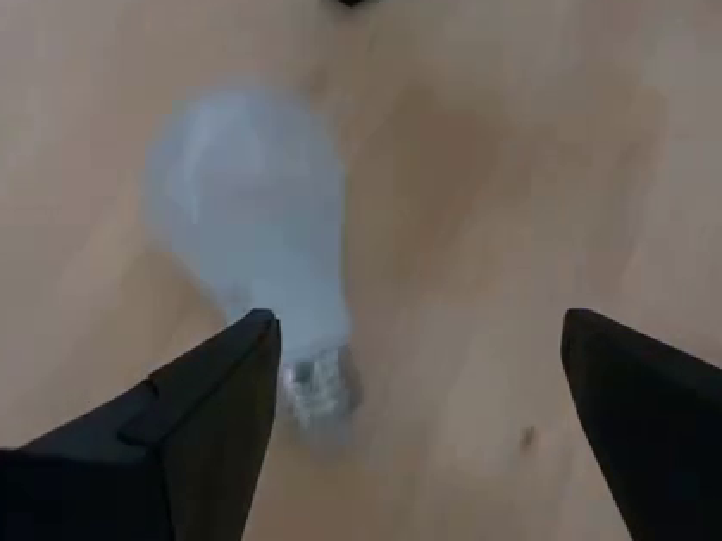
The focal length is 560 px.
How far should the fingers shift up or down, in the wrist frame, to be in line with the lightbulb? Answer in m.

up: 0.011

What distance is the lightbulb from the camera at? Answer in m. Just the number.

0.169

